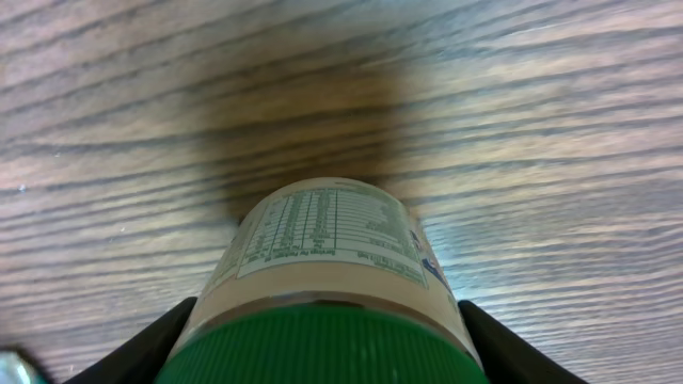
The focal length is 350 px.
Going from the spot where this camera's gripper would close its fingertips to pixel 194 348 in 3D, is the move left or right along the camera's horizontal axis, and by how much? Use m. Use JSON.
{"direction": "left", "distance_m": 0.025}

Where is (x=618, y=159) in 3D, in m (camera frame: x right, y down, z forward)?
(0.090, -0.010, 0.110)

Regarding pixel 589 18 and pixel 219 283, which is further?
pixel 589 18

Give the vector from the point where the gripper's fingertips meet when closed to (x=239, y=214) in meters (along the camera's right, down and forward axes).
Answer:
(-0.033, -0.027, 0.023)

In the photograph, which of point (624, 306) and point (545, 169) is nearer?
point (545, 169)

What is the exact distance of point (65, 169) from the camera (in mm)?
112

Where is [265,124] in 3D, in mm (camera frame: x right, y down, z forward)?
(-22, -20, 106)

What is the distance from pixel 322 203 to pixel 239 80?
0.044m

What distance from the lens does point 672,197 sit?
0.378 ft

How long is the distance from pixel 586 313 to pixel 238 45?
0.158 m

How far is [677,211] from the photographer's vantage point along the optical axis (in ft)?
0.385

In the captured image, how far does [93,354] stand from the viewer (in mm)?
143

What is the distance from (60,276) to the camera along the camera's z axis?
128 mm

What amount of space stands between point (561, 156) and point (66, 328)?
194 millimetres

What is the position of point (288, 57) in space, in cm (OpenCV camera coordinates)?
(-1.4, -3.8, 9.9)

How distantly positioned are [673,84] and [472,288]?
8.8 cm

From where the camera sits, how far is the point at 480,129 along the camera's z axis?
10.7 cm

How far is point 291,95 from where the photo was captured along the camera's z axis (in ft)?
0.338

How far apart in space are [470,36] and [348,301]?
0.263 ft

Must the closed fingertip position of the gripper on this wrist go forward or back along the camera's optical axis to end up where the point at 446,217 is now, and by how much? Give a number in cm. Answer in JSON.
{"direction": "forward", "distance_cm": 2.3}

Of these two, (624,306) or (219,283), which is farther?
(624,306)

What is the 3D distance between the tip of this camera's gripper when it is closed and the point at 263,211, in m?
0.036

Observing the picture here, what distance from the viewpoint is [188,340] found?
6.3 centimetres

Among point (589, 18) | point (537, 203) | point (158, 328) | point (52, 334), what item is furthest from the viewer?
point (52, 334)

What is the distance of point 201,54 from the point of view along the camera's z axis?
0.098 m

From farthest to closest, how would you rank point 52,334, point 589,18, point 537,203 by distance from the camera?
point 52,334
point 537,203
point 589,18

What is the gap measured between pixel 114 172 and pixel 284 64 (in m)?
0.066
